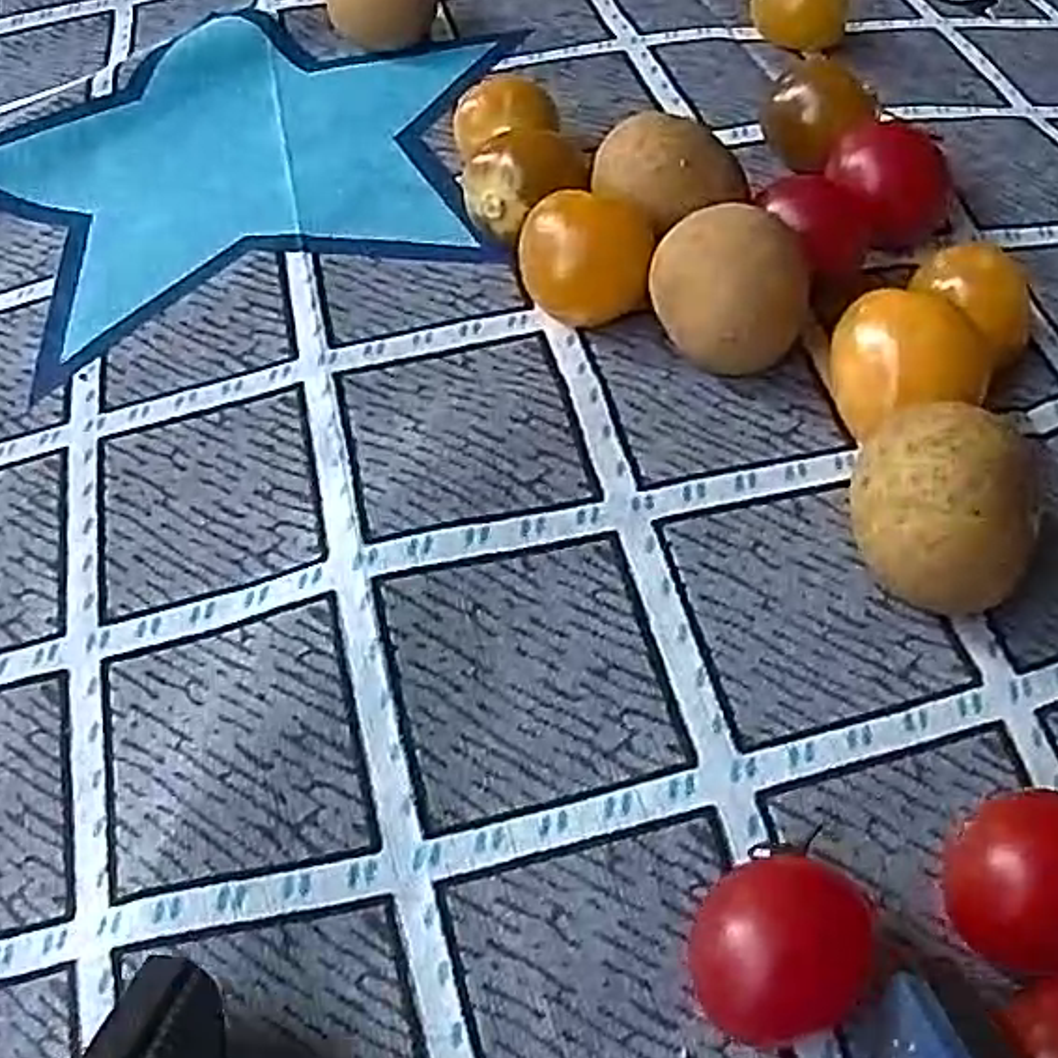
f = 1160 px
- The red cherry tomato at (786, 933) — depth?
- 0.112 metres from the camera.
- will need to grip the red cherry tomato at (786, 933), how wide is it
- Close to 0.019 metres.
